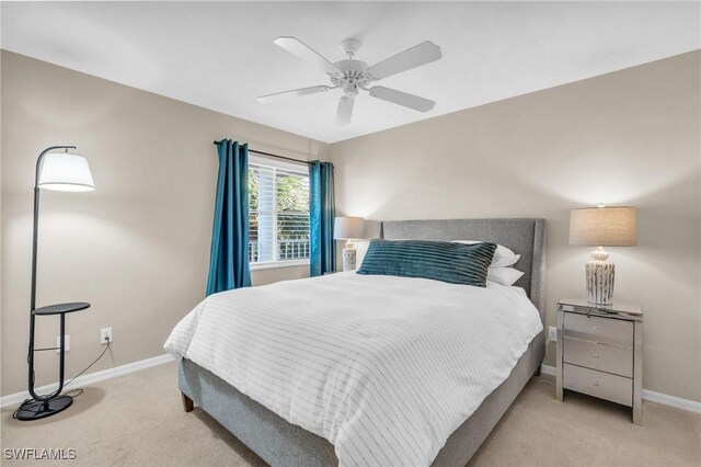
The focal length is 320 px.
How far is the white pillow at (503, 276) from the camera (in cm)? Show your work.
Edge pixels: (488, 270), (522, 276)
Real size ≈ 28.5 cm
Apparent size = √((522 − 488)² + (276 − 270)²) = 35 px
Depth = focal length × real size ÷ apparent size = 320 × 28.5 ÷ 35 = 260.6 cm
